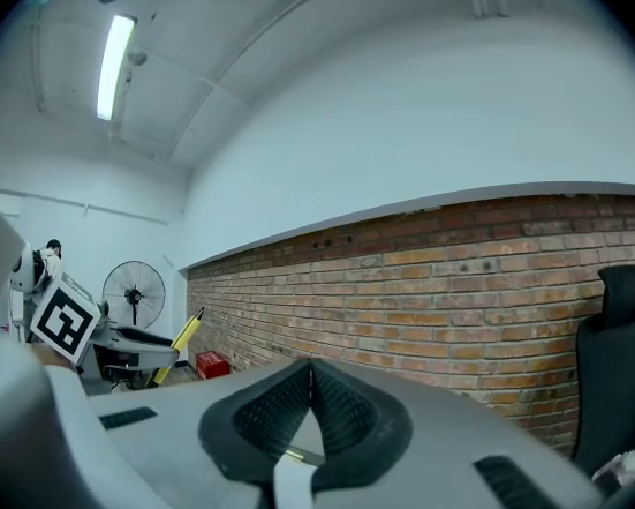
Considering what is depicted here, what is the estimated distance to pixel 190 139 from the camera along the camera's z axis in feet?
6.28

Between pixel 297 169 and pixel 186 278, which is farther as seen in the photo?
pixel 186 278

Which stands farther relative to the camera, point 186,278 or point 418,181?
point 186,278

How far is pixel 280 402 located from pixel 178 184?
3363mm

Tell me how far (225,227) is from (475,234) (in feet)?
4.70

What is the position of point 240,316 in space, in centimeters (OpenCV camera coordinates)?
(-56.7, 45.2, 116.6)

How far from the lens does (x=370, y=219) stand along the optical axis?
0.73m

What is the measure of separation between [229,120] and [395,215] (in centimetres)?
234.7

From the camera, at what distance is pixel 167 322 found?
70.43 inches

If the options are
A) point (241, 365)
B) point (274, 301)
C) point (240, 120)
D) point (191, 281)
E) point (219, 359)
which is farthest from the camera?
point (191, 281)

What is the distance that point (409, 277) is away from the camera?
60.0cm

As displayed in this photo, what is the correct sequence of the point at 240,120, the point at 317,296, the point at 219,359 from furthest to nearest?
the point at 240,120
the point at 219,359
the point at 317,296

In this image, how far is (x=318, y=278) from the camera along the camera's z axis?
835mm

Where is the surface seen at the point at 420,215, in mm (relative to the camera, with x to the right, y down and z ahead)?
(393, -154, 611)

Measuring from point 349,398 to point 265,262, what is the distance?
107.9 centimetres

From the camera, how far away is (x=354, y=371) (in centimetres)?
8.8

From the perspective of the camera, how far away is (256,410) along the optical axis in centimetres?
5.8

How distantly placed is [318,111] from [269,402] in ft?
3.72

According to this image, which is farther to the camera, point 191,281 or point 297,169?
point 191,281

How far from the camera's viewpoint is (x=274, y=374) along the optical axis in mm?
81

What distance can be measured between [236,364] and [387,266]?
1.28 metres

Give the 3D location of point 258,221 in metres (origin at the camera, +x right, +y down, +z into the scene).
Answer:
(-0.332, -0.191, 0.953)

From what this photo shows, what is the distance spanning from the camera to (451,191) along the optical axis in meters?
0.44
